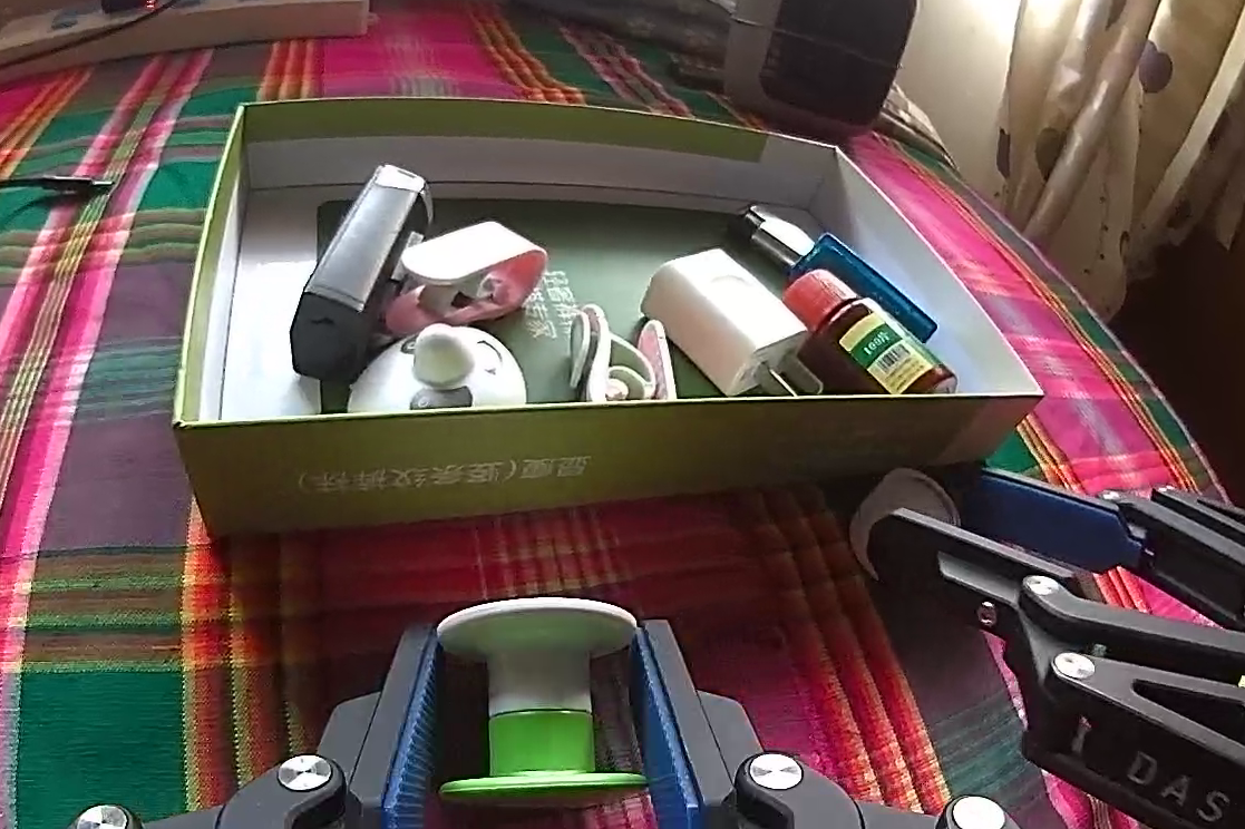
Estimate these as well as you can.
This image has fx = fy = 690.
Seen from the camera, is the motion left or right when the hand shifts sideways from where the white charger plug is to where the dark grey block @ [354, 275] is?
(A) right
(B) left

(B) left

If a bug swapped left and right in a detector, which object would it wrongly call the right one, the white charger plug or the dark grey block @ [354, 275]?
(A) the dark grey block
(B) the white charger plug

(A) the dark grey block

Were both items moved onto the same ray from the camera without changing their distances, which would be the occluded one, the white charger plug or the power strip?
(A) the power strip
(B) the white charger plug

(A) the power strip

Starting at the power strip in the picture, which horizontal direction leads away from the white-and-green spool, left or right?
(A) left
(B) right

(A) left

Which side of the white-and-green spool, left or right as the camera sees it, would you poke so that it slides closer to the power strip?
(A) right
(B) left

(A) right

